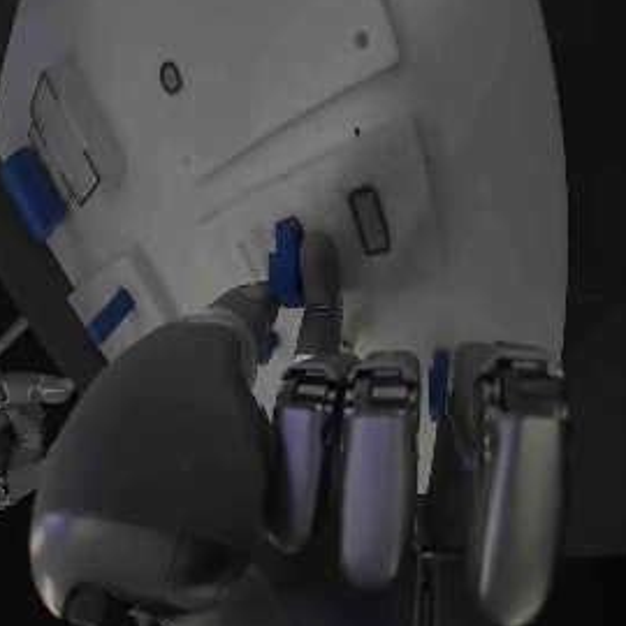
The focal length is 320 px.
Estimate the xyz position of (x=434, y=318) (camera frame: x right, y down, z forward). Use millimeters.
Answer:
(57, 2, 144)

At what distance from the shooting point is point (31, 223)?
0.575 feet

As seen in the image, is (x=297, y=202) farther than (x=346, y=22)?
Yes

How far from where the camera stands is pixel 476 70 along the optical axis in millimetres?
88

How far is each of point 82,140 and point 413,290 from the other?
0.186 metres

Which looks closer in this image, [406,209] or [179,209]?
[406,209]

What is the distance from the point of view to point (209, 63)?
0.350 ft

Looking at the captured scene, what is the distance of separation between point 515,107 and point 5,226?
51.9 cm

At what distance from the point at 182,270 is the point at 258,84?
114mm

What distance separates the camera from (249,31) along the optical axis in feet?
0.317

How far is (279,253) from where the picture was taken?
0.428 feet

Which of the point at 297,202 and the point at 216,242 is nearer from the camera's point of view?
the point at 297,202

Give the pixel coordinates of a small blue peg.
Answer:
(288, 258)

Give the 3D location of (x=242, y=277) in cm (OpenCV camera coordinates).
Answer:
(-3.7, -1.5, 16.2)

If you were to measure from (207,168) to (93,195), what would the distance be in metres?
0.115

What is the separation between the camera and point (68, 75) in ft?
0.408

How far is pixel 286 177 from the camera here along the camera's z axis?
0.125 m

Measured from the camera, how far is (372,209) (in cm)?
12.0
